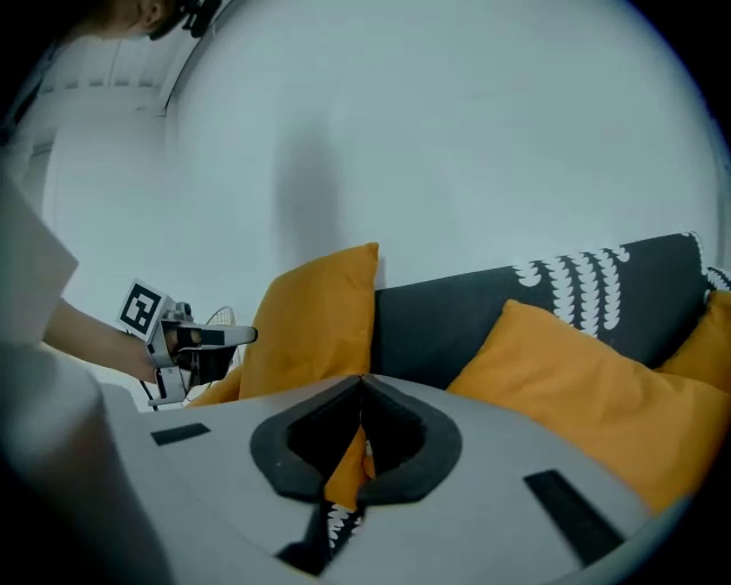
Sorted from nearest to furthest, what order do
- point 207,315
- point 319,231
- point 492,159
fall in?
point 492,159 → point 319,231 → point 207,315

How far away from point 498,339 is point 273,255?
25.13 inches

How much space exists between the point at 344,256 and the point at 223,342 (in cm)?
25.3

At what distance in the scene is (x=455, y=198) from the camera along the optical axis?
11.81 inches

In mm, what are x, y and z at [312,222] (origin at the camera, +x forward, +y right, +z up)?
(455, -140, 183)

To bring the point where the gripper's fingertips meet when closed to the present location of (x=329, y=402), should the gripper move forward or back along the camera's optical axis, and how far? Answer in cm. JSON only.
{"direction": "back", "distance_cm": 2.8}

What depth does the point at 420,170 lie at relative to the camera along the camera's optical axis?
30.7cm

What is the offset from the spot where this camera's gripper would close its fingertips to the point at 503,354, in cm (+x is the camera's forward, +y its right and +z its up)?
(8.6, 20.1, -4.0)

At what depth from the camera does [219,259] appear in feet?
2.27

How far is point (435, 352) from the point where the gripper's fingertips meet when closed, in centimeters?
27.7

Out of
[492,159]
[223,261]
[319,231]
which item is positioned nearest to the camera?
[492,159]

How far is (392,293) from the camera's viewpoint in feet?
1.30

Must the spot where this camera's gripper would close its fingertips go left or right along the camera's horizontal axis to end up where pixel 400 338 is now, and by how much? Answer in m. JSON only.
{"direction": "right", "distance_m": 0.089}

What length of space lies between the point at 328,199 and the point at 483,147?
0.37 meters

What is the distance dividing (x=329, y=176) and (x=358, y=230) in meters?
0.16

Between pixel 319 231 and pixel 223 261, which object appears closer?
pixel 319 231

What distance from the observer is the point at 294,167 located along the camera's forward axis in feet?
1.37

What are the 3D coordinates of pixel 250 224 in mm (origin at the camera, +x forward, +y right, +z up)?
(548, -408, 232)

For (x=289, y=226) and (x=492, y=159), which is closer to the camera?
(x=492, y=159)

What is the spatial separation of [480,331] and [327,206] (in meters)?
0.45

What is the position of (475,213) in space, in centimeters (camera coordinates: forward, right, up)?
(29.3, 22.4, 14.9)

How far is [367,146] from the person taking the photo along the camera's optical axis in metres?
0.33

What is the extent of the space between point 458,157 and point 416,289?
0.29 m

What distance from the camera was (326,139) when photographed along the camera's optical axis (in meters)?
0.35

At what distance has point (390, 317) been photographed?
381 mm

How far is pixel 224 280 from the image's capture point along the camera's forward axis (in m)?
0.72

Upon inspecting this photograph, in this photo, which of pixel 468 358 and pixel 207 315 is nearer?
pixel 468 358
